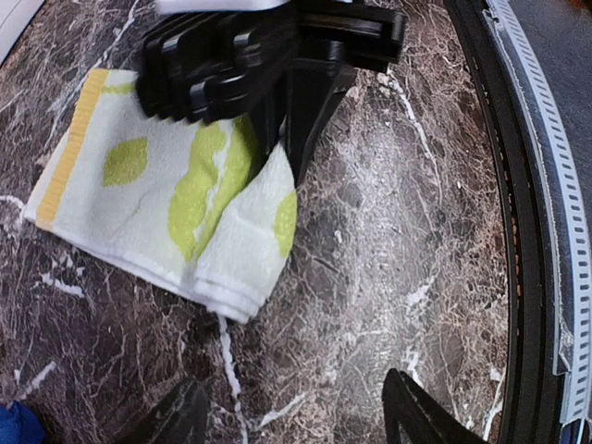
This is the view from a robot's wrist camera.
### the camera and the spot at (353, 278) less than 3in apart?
nope

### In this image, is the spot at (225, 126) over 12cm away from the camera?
yep

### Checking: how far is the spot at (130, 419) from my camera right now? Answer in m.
0.155m

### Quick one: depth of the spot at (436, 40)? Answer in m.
0.255m

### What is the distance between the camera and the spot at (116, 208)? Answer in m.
0.174m

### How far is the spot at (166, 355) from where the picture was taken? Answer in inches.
6.6in

